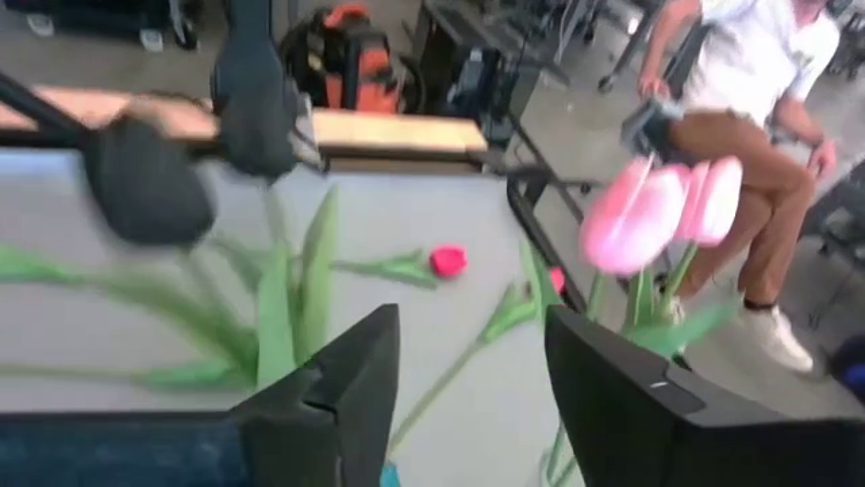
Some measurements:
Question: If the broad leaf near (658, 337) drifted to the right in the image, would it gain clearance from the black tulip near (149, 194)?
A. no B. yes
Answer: B

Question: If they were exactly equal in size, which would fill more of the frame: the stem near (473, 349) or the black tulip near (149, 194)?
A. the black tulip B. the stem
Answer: A

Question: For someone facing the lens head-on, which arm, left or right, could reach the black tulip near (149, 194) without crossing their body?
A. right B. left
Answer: A

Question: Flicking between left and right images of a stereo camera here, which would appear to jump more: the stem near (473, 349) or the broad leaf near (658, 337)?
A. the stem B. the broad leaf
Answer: B

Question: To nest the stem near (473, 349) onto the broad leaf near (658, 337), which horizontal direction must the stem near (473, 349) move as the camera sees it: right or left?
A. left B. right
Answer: B

